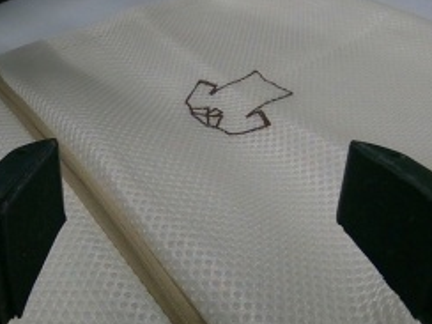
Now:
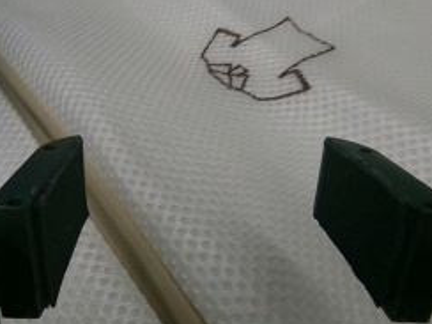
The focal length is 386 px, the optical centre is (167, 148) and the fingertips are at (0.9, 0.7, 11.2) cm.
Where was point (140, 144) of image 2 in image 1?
[137, 168]
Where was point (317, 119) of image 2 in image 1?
[275, 147]
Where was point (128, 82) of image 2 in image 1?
[127, 121]
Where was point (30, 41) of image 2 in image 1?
[50, 93]
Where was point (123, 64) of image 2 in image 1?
[123, 108]
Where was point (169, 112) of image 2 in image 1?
[158, 143]
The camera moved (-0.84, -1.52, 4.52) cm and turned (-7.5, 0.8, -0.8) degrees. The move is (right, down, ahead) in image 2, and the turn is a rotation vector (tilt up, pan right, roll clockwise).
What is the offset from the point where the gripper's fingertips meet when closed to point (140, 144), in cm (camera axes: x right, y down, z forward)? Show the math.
Match in image 1: (137, 168)
Lens distortion: small
Without the rotation = (137, 168) rotated by (7.5, -0.8, 0.8) degrees = (132, 117)
Parallax in y = 117 − 144 = -27 px
Pixels from centre = 117 − 148 = -31 px
Depth = (focal length × move down − pixels from centre × move ahead) / parallax = (386 × (-1.52) − (-31) × 4.52) / (-27) = (-586.72 − (-140.12)) / (-27) = -446.6 / (-27) = 16.5 cm
Right of the camera = (x − centre x) × depth / focal length = (140 − 167) × 16.5 / 386 = -1.2 cm
Down from the camera = (y − centre y) × depth / focal length = (144 − 148) × 16.5 / 386 = -0.2 cm
Offset = (right, down, depth) − fingertips = (-1.2, -0.2, 16.5) − (0.9, 0.7, 11.2) = (-2.1, -0.9, 5.3) cm
Between the fingers? no
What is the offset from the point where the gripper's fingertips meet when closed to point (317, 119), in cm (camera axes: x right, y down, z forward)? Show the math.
Match in image 1: (275, 147)
Lens distortion: small
Without the rotation = (275, 147) rotated by (7.5, -0.8, 0.8) degrees = (270, 98)
Parallax in x = 270 − 317 = -47 px
Pixels from centre = 270 − 167 = 103 px
Depth = (focal length × move right − pixels from centre × move ahead) / parallax = (386 × (-0.84) − 103 × 4.52) / (-47) = (-324.24 − 465.56) / (-47) = -789.8 / (-47) = 16.8 cm
Right of the camera = (x − centre x) × depth / focal length = (317 − 167) × 16.8 / 386 = 6.5 cm
Down from the camera = (y − centre y) × depth / focal length = (119 − 148) × 16.8 / 386 = -1.3 cm
Offset = (right, down, depth) − fingertips = (6.5, -1.3, 16.8) − (0.9, 0.7, 11.2) = (5.6, -2.0, 5.6) cm
Between the fingers? no
